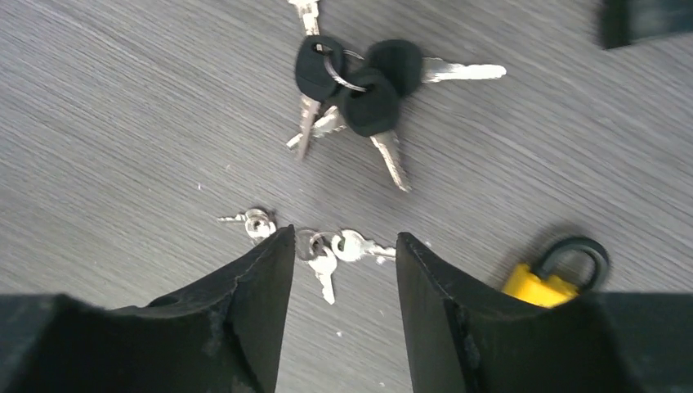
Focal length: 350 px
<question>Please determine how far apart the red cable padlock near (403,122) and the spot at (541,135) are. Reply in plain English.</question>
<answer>The camera can't see the red cable padlock from here.</answer>
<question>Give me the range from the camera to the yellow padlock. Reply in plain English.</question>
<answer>Roughly 18.0 cm.</answer>
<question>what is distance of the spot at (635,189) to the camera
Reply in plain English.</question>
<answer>I'd say 17.5 cm.</answer>
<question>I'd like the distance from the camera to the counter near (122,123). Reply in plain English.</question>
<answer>I'd say 20.0 cm.</answer>
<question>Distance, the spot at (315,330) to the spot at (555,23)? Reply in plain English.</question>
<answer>It comes to 21.4 cm.</answer>
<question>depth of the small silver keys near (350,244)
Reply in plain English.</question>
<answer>The small silver keys near (350,244) sits about 20.6 cm away.</answer>
